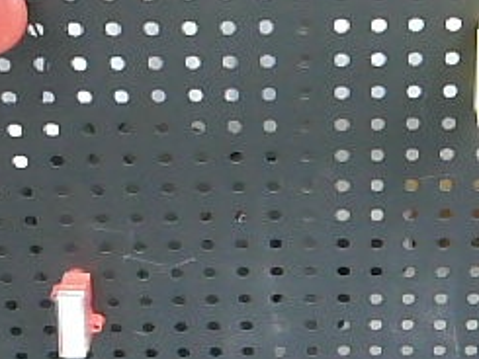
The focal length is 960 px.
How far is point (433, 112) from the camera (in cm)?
42.4
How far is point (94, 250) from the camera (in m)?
0.45
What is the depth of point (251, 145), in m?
0.43
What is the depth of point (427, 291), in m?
0.46
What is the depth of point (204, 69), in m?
0.41
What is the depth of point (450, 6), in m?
0.40
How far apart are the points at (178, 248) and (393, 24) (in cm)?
14.9
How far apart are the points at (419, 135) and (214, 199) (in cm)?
9.9
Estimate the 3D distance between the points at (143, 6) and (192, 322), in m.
0.16
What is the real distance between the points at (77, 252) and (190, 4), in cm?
13.7
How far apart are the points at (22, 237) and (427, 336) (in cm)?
19.9
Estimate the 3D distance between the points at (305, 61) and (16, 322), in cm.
19.9
